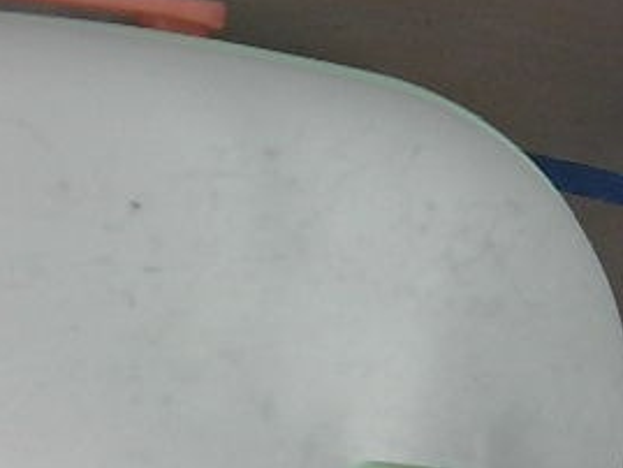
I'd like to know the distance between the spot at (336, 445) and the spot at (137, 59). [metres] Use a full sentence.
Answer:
The segment joining the spot at (336, 445) and the spot at (137, 59) has a length of 0.07 metres.
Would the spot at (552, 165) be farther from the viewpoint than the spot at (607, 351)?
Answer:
yes
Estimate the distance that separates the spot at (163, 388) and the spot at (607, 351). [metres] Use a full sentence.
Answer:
The spot at (607, 351) lies at a distance from the spot at (163, 388) of about 0.07 metres.
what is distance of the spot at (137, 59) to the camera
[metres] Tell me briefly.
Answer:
The spot at (137, 59) sits 0.18 metres from the camera.
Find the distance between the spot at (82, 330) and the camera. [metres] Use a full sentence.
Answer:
The spot at (82, 330) has a depth from the camera of 0.17 metres.
